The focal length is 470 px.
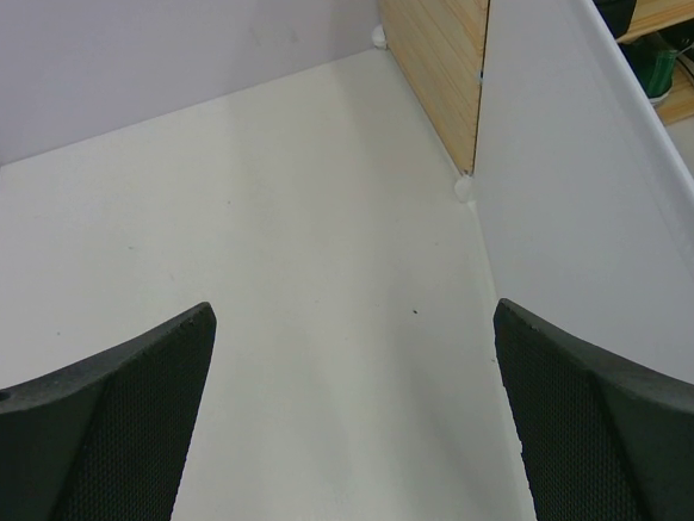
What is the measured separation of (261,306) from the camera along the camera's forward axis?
503 millimetres

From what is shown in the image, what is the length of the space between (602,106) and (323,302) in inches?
13.62

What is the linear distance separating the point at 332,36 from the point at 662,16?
401 millimetres

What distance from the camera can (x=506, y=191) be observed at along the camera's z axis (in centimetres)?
39.1

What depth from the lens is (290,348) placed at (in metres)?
0.474

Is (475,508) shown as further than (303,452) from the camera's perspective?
No

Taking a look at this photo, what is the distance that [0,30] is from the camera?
1.753 ft

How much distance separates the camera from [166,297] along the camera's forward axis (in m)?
0.527

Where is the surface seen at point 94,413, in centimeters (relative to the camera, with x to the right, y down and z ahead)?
(-4.5, 2.7, 8.3)

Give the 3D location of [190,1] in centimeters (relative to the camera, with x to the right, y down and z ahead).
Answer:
(-19.1, -31.6, 56.4)

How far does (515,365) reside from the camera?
0.416 ft

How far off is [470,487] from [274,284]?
0.901 ft

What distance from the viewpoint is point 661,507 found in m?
0.068

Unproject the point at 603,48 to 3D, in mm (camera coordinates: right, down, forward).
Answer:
(104, -86, 184)

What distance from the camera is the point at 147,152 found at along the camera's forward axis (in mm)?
649

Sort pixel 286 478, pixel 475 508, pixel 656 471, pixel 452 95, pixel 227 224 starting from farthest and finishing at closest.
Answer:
pixel 227 224 → pixel 452 95 → pixel 286 478 → pixel 475 508 → pixel 656 471

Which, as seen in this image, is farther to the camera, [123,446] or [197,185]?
[197,185]

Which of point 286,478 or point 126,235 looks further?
point 126,235

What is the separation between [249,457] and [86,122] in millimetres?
518

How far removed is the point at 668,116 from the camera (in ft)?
1.746

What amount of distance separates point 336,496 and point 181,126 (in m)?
0.524

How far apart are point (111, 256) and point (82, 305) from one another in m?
0.066

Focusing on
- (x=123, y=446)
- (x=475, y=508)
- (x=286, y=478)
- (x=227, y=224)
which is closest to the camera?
(x=123, y=446)
